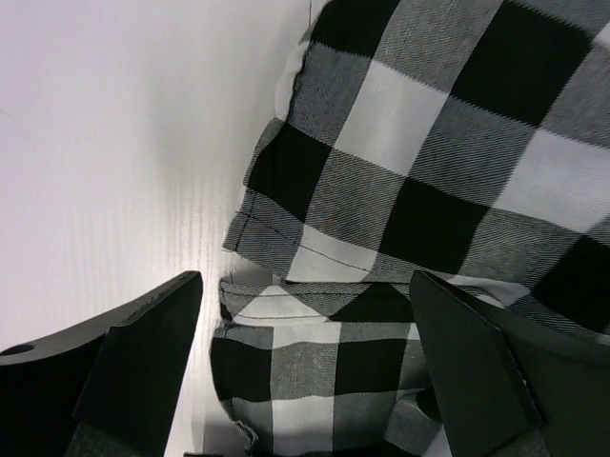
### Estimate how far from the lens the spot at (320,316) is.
~0.204m

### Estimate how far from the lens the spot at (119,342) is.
~0.087m

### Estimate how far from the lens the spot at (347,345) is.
~0.212m

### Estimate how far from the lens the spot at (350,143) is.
~0.167m

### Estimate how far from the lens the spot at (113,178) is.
~0.206m

